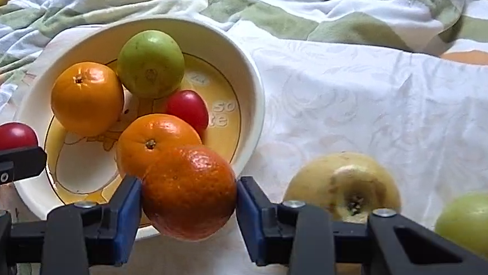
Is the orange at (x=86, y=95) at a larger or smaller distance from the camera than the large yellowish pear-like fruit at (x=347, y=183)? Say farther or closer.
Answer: Farther.
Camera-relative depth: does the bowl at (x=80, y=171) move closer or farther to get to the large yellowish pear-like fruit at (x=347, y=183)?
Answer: Closer.
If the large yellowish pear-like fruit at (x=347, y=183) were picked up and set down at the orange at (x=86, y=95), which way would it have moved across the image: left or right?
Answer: Left.
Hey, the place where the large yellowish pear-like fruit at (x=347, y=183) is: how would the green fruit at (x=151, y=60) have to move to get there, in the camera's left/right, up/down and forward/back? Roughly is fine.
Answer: 108 millimetres right, 69 millimetres down, 102 millimetres back.
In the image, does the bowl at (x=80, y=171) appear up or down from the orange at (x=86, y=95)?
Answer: Down.
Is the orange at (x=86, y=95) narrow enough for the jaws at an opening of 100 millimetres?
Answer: Yes.
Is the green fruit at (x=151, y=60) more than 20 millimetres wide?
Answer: Yes.
